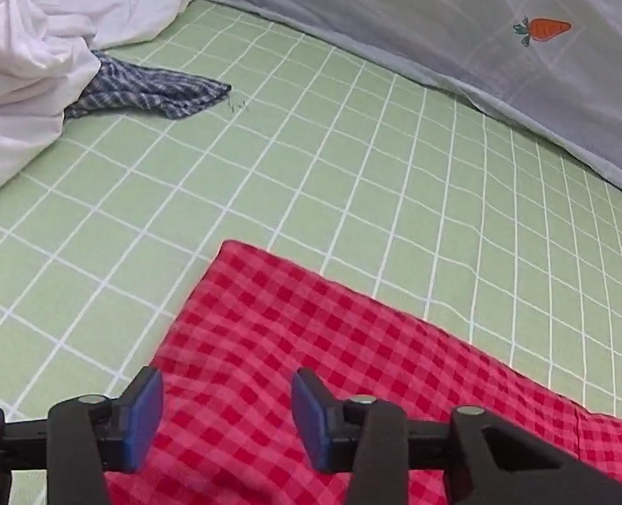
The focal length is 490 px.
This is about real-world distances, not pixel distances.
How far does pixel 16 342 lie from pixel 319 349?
0.17 metres

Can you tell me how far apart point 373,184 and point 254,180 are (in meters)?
0.10

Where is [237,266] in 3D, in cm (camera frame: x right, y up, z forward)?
(-4.4, -0.9, 29.3)

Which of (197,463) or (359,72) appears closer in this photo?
(197,463)

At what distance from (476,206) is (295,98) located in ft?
0.63

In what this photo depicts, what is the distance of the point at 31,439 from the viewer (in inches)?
3.16

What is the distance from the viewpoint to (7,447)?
0.254 feet

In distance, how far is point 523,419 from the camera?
0.29 meters

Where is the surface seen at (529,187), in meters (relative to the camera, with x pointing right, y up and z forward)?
(0.230, 0.067, 0.477)

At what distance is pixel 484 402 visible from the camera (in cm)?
28.9

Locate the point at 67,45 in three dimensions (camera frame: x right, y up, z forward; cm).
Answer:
(-18.2, 16.3, 32.3)

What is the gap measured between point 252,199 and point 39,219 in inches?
5.83

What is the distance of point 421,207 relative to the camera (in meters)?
0.40

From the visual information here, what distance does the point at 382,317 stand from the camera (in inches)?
12.01

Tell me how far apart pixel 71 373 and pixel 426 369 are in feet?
0.68

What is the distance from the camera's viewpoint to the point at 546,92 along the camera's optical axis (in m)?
0.53

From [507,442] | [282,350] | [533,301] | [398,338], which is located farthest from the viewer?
[533,301]

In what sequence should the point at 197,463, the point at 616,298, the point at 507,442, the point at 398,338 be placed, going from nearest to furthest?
1. the point at 507,442
2. the point at 197,463
3. the point at 398,338
4. the point at 616,298

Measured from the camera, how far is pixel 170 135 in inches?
14.44

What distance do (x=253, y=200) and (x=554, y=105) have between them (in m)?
0.42

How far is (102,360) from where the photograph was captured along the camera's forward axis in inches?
9.50

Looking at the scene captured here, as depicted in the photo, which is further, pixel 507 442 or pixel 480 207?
pixel 480 207

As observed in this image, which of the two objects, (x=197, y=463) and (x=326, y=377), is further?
(x=326, y=377)
